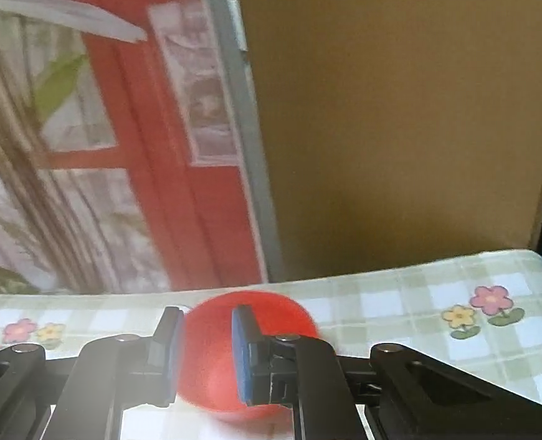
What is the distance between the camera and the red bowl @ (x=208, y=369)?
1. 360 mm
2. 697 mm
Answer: 1.
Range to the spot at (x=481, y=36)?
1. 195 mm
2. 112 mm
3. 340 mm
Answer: 3.
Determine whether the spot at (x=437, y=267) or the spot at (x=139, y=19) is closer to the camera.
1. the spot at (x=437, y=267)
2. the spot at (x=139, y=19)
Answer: 2.
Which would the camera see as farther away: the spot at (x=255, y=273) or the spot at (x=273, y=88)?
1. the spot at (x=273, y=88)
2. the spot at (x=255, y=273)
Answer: 2.
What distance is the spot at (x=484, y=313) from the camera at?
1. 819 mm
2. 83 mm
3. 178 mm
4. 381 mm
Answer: 4.
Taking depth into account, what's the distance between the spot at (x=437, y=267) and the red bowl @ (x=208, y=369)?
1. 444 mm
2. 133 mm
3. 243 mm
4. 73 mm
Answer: 3.
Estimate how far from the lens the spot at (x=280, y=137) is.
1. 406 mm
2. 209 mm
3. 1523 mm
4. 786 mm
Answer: 1.
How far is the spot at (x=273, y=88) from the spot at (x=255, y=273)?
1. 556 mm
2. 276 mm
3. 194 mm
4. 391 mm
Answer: 3.
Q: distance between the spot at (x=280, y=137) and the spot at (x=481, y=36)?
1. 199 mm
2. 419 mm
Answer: 1.
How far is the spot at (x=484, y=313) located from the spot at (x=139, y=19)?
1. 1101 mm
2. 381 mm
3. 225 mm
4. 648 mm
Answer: 2.
